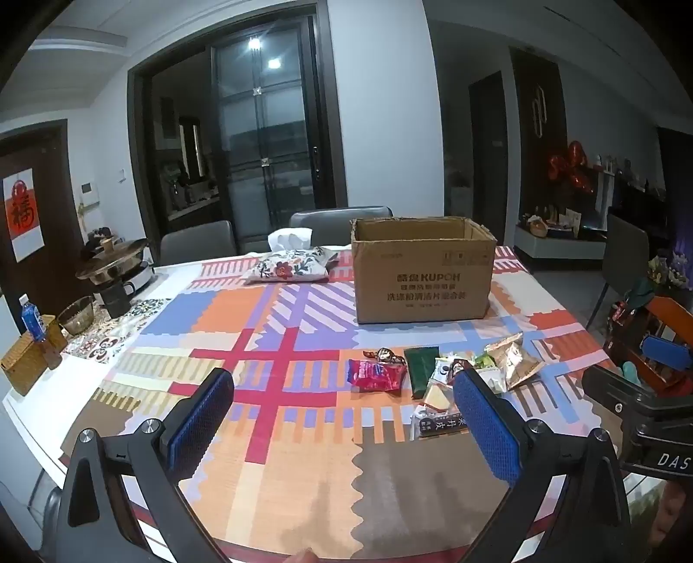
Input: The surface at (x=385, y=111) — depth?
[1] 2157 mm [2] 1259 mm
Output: 2
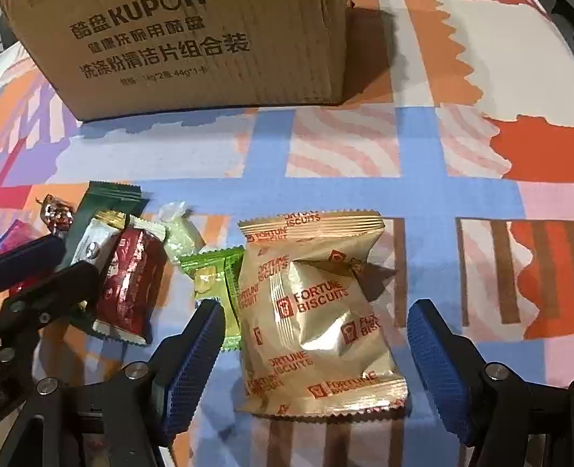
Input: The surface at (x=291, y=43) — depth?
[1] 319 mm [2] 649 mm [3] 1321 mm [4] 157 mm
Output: 4
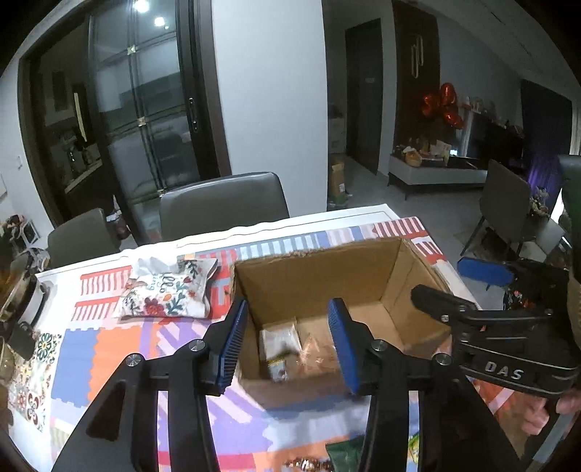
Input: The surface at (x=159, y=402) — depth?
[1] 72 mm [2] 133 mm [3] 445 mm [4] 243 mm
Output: 4
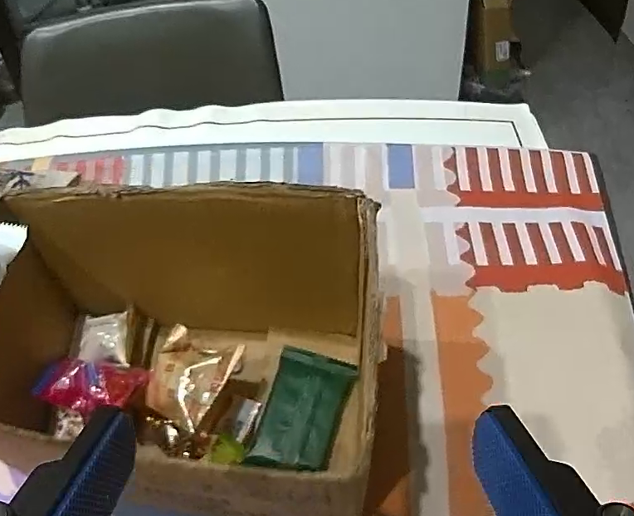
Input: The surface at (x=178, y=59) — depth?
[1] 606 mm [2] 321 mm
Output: 1
